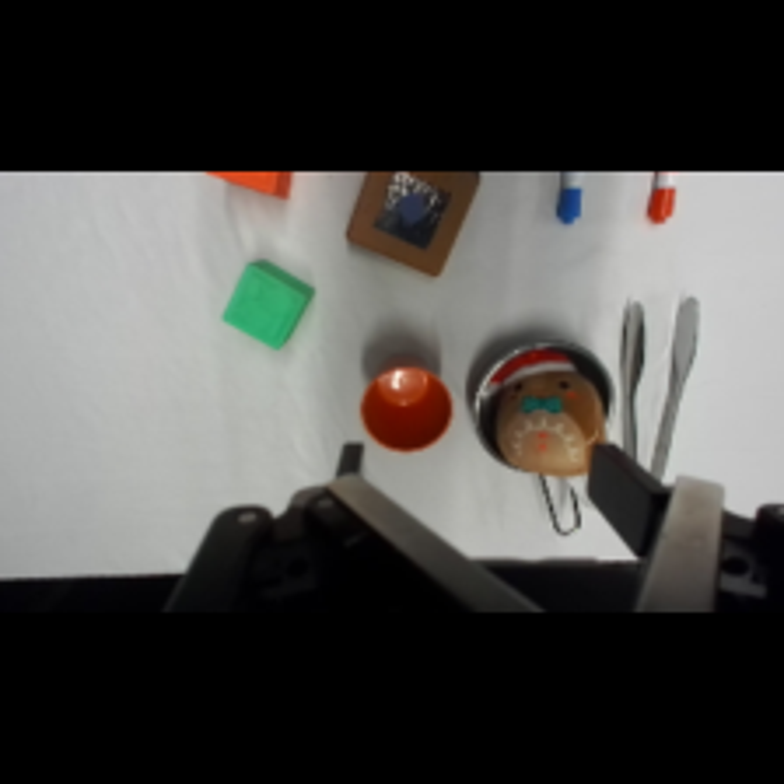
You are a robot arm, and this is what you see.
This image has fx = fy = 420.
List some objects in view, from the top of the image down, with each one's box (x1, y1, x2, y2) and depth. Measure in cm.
1. blue marker: [556, 172, 584, 224], 38.4 cm
2. red marker: [648, 172, 676, 224], 38.4 cm
3. brown picture frame: [346, 172, 480, 276], 36.9 cm
4. green block: [224, 262, 315, 350], 37.0 cm
5. silver knife: [651, 298, 700, 480], 43.8 cm
6. silver knife: [623, 301, 644, 458], 42.8 cm
7. metal pan: [469, 340, 616, 469], 42.7 cm
8. gingerbread man toy: [494, 350, 606, 476], 37.5 cm
9. orange cup: [360, 368, 452, 452], 45.0 cm

